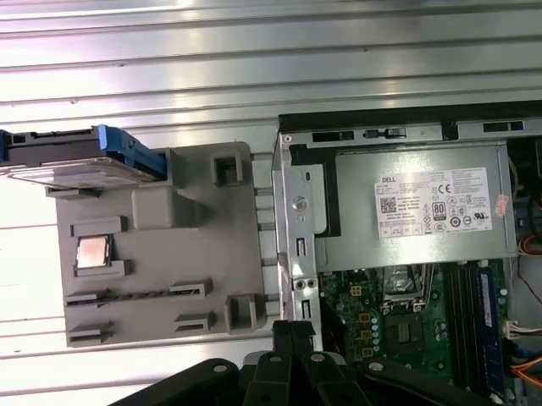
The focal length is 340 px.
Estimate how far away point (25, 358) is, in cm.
36.6
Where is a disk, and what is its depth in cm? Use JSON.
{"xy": [80, 165], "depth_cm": 23.1}
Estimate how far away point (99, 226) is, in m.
0.358
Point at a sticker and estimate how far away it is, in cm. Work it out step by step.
Position in the image: (432, 202)
Edges: (376, 207), (489, 198)
Size in the image = √((489 − 376)² + (207 − 198)²) = 113 px
Physical size ≈ 7.8 cm
Distance from the camera = focal length × physical size ÷ size in the image = 340 × 7.8 ÷ 113 = 23.5 cm
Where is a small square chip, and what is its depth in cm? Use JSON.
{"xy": [91, 252], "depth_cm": 35.5}
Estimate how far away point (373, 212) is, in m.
0.221
